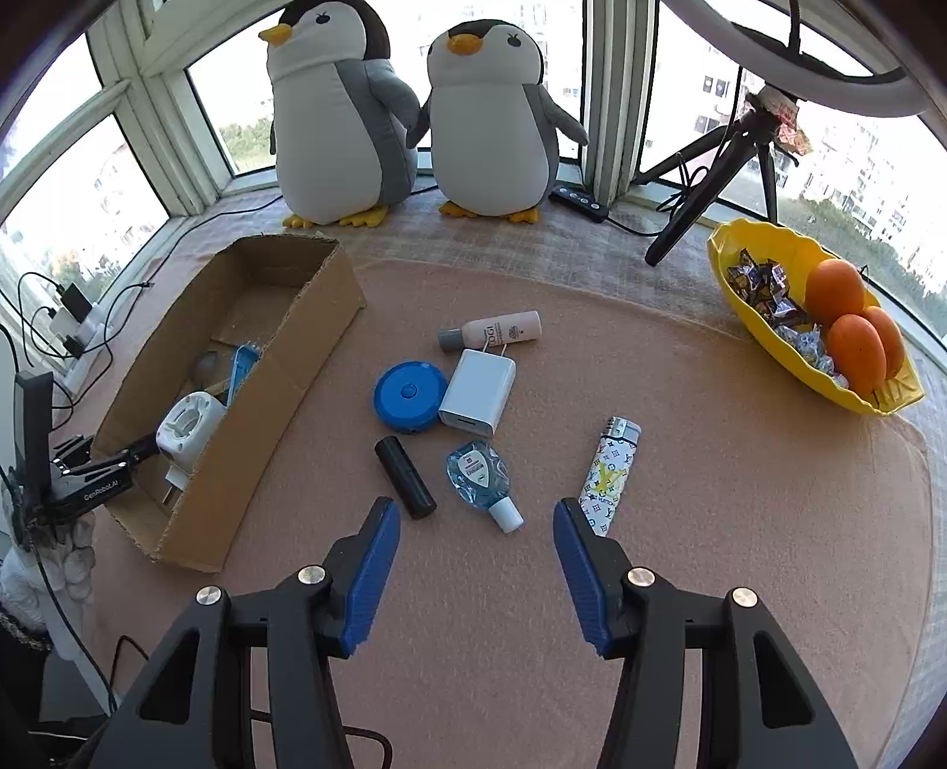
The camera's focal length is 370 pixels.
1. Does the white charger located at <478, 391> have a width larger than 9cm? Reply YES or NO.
NO.
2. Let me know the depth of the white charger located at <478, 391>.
22.1cm or so.
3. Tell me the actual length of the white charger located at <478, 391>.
Roughly 5.1cm at its longest.
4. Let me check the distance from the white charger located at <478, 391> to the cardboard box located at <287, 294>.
It comes to 22.6cm.
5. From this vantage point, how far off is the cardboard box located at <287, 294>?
Its depth is about 30.8cm.
